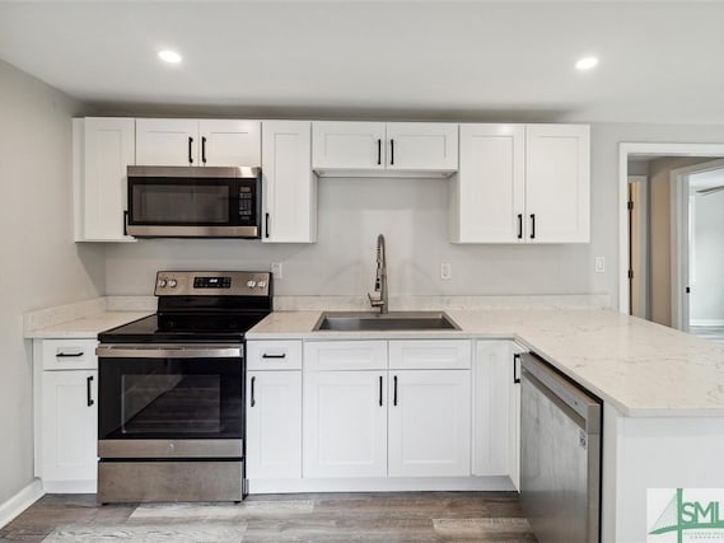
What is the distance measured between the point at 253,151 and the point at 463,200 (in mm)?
1305

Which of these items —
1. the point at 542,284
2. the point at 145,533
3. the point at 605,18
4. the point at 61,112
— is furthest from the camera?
the point at 542,284

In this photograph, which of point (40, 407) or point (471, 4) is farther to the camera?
point (40, 407)

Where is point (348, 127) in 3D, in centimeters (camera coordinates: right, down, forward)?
(-8, -86, 260)

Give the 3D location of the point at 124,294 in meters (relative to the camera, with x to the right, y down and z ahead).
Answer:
(-1.61, 0.15, 2.96)

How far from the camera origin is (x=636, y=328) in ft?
7.45

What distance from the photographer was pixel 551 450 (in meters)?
1.64

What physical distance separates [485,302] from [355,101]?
1563 mm

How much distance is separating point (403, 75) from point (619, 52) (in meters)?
1.00

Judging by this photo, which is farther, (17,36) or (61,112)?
(61,112)

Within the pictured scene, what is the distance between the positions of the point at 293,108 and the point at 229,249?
3.33 ft

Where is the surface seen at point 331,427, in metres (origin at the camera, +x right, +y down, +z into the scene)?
(-0.16, 0.82, 2.28)

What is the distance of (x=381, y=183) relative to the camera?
2955 mm

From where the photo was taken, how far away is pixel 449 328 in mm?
2572

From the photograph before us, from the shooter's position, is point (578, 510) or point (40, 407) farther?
point (40, 407)

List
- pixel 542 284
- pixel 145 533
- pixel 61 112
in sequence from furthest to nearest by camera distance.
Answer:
pixel 542 284 > pixel 61 112 > pixel 145 533

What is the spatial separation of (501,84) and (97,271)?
9.02 feet

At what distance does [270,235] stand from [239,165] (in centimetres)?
46

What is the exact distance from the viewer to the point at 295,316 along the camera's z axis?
2.74m

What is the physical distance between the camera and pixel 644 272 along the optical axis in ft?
14.9

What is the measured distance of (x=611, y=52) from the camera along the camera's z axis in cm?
196

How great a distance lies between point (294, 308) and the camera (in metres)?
2.95

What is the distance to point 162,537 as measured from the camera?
200 cm
